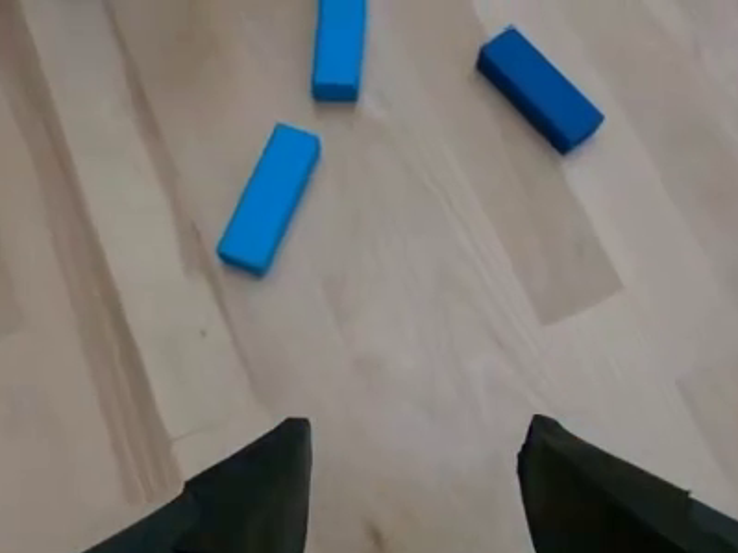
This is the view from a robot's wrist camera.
[INFO] fingertip approach distance the long blue block located at (557, 110): 23.3 centimeters
[INFO] the blue bar located at (254, 233) gripper-relative location: left by 6.5 centimeters, up by 0.1 centimeters, forward by 19.3 centimeters
[INFO] left or right from the gripper to the long blue block located at (557, 110): right
